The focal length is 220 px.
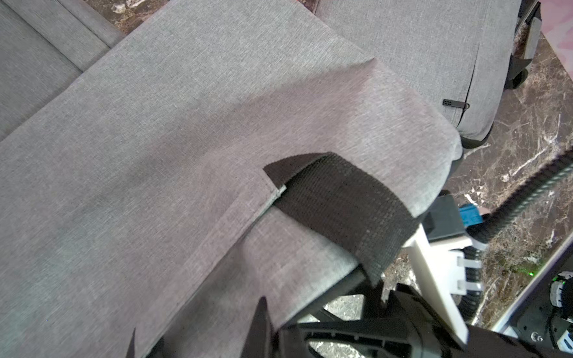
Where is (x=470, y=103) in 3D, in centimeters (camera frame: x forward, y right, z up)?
(32.7, 26.0, 10.0)

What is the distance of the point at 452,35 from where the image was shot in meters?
0.324

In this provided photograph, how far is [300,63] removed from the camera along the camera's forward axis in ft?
0.645

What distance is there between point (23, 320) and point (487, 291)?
1.828 feet

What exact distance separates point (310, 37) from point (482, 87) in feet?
0.947

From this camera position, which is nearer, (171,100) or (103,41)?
(171,100)

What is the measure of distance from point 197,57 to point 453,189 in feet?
1.291

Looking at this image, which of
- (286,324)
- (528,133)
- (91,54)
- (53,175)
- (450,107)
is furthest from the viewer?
(528,133)

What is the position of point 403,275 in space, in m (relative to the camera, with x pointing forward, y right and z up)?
(0.325, 0.169, -0.131)

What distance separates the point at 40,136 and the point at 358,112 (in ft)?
0.908

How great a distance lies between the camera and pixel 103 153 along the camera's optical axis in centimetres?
19.1

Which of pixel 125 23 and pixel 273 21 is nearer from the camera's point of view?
pixel 273 21

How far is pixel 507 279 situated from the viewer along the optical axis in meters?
0.364

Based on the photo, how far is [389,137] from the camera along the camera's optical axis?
0.126m

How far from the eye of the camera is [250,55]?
0.206m

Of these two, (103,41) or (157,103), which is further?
(103,41)

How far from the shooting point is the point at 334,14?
28.0 cm

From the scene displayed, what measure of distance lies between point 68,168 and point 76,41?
0.143 meters

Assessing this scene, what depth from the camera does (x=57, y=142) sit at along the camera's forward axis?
190mm

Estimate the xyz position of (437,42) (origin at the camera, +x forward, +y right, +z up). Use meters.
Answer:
(0.317, 0.208, 0.177)

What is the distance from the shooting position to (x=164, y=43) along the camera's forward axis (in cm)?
22.0

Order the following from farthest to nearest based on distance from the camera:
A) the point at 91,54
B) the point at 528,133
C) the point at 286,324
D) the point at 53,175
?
the point at 528,133 > the point at 91,54 > the point at 53,175 > the point at 286,324

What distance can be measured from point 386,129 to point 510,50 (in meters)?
0.393
